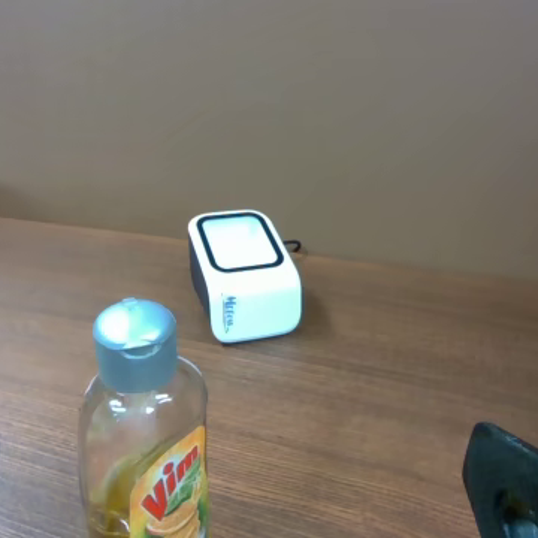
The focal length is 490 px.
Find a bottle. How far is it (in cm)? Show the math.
Location: (141, 438)
Endpoints: (79, 419), (205, 417)
Apparent size = sqrt((205 - 79)^2 + (419 - 417)^2) = 126 px
Physical size: about 5.1 cm
Distance = focal length * physical size / apparent size = 490 * 5.1 / 126 = 19.8 cm
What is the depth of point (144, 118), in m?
0.622
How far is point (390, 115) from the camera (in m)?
0.538
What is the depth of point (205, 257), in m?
0.461
